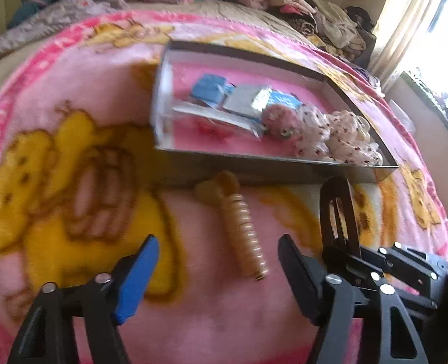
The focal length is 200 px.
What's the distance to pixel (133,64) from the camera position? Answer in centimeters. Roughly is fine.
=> Approx. 24 cm.
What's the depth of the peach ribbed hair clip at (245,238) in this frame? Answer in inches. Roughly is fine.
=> Approx. 5 in.
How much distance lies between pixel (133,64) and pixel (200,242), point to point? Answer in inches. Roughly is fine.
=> Approx. 10 in.
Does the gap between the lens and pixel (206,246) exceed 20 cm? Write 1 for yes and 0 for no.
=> 0
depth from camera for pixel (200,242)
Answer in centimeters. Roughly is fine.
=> Approx. 13 cm.
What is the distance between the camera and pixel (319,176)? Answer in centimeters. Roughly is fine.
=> Approx. 17 cm.
